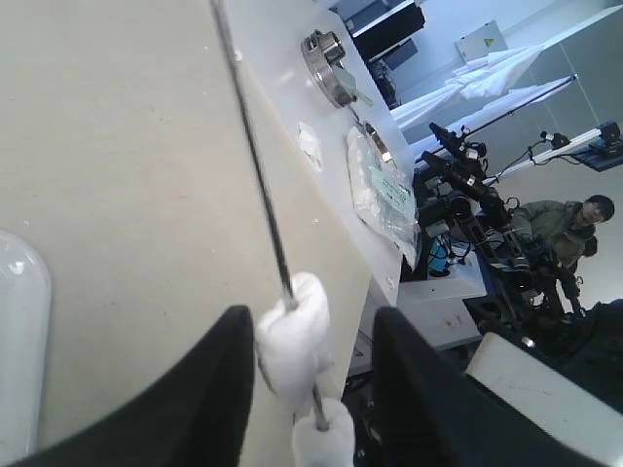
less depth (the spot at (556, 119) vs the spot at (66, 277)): the spot at (66, 277)
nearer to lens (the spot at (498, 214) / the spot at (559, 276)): the spot at (498, 214)
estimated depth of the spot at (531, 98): 3.56 m
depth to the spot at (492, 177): 1.60 m
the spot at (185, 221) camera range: 0.45 m
